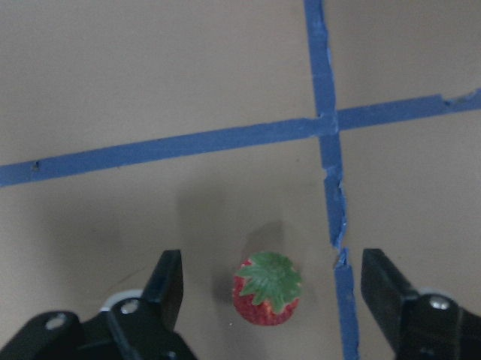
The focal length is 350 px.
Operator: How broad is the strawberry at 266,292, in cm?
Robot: 2.9 centimetres
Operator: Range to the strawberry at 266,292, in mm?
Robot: 152 millimetres
